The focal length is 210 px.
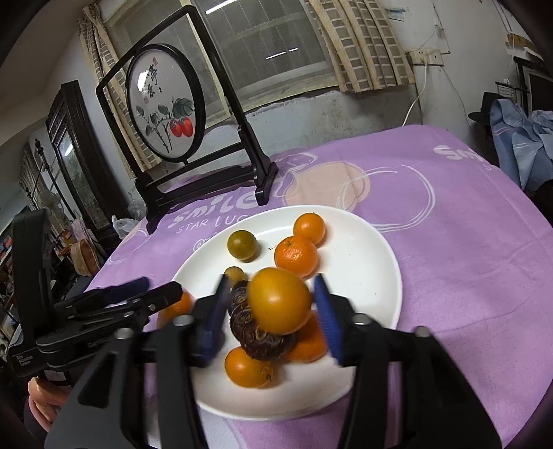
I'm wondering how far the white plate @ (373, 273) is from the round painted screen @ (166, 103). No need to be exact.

47 centimetres

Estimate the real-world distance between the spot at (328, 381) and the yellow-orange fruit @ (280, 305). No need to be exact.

8 centimetres

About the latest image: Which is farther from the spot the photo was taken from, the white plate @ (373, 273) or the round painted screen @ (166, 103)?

The round painted screen

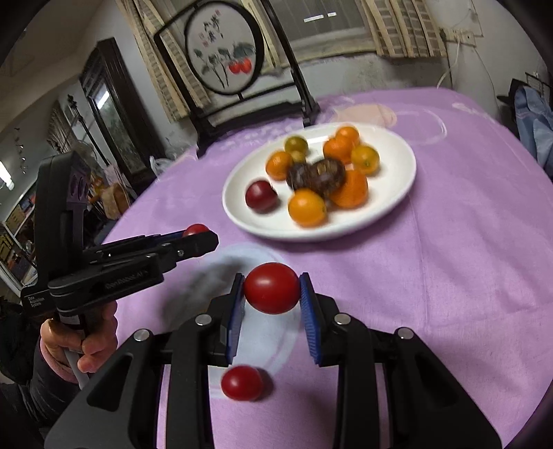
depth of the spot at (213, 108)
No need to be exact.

118 centimetres

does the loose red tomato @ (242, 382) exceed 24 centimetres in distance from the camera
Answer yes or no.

No

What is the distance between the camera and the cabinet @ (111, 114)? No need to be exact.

117 centimetres

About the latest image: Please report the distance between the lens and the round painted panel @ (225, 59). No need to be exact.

41 centimetres

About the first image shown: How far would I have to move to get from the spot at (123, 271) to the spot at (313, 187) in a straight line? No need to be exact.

44 centimetres

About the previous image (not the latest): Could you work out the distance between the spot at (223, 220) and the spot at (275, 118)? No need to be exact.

76 centimetres

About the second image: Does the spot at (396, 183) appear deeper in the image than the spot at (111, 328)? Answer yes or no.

Yes

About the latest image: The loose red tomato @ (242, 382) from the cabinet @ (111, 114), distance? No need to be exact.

196 centimetres

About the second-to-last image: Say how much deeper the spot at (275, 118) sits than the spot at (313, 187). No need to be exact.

58 centimetres

